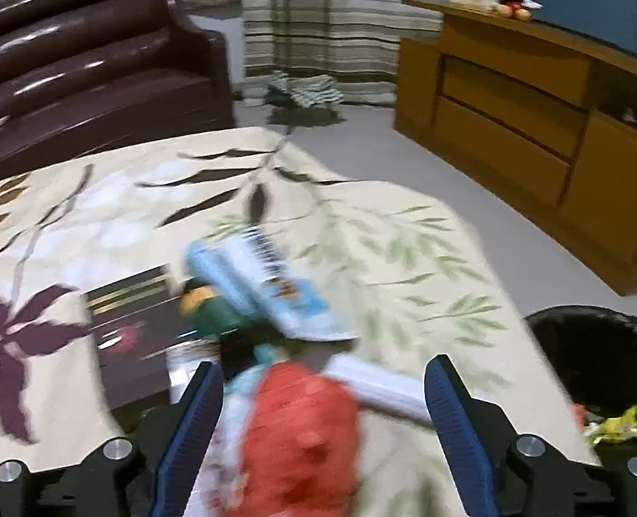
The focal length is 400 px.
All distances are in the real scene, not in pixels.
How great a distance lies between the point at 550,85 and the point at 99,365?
52.58 inches

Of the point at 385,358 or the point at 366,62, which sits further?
the point at 366,62

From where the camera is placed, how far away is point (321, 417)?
0.445 feet

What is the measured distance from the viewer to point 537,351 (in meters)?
0.201

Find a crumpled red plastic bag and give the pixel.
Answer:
(298, 477)

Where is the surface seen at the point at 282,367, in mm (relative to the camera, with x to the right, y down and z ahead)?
(-14, 43, 154)

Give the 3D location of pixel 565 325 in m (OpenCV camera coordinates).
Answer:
(0.263, 0.070, 0.367)

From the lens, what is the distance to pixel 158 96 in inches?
60.45

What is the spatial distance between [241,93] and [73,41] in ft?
3.571

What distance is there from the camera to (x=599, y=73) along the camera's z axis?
87.8cm

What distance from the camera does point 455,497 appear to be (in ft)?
0.466

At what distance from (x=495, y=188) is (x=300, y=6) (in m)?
1.342

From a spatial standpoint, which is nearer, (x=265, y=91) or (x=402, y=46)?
(x=402, y=46)

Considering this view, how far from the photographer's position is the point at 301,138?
6.189 ft

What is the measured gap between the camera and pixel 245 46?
6.963 feet

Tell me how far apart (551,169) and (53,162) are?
1845mm

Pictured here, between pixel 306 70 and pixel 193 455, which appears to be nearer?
pixel 193 455

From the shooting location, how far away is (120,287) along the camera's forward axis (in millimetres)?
212
